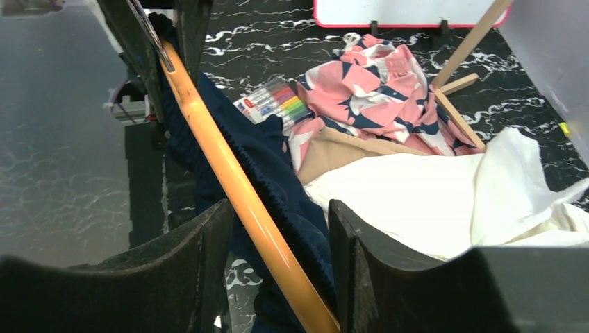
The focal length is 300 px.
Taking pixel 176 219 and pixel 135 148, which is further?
pixel 135 148

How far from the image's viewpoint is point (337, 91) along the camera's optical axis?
538 millimetres

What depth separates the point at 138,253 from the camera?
8.0 cm

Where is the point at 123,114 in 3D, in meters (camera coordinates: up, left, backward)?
(0.098, 0.300, -0.525)

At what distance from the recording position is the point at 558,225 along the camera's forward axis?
1.245 ft

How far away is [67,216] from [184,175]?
0.587 feet

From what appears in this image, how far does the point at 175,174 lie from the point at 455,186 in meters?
0.440

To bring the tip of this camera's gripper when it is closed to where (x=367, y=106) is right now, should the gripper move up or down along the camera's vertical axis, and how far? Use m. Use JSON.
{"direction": "up", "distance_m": 0.127}

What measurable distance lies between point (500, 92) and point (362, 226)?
2.292 ft

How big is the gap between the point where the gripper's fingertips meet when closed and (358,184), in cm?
31.6

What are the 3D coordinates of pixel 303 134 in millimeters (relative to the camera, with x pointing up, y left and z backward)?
(60, -14, -510)

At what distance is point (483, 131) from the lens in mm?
587

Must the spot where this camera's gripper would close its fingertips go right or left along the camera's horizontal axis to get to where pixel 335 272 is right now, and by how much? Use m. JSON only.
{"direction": "right", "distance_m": 0.023}

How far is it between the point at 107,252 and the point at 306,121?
376 mm

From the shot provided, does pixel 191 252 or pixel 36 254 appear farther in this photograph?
pixel 36 254

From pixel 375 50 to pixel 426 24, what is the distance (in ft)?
0.574

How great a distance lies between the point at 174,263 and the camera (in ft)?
0.233

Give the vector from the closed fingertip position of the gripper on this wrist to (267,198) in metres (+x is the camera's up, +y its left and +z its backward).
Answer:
(0.004, 0.006, 0.001)

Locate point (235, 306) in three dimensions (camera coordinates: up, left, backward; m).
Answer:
(-0.193, 0.084, -0.422)

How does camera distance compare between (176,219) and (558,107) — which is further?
(558,107)

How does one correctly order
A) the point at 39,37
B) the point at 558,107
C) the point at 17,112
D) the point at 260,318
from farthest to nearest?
the point at 558,107
the point at 39,37
the point at 17,112
the point at 260,318

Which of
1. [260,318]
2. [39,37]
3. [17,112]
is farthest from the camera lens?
[39,37]

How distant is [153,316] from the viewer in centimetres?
6.0

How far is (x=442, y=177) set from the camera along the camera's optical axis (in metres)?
0.458

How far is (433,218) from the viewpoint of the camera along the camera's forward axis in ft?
1.424

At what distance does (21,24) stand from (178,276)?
78.6cm

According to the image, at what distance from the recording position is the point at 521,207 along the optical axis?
41.7cm
